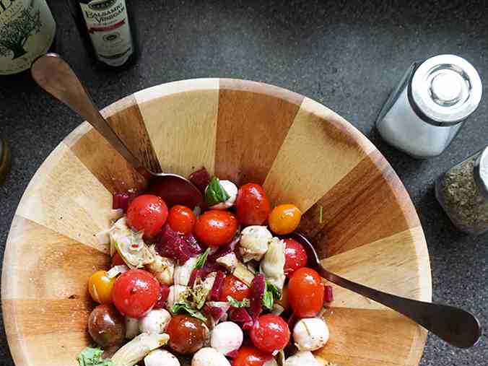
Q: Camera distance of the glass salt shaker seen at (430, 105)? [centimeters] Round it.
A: 65
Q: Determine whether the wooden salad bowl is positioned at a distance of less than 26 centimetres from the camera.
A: no
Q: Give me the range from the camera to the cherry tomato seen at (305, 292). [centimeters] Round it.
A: 61
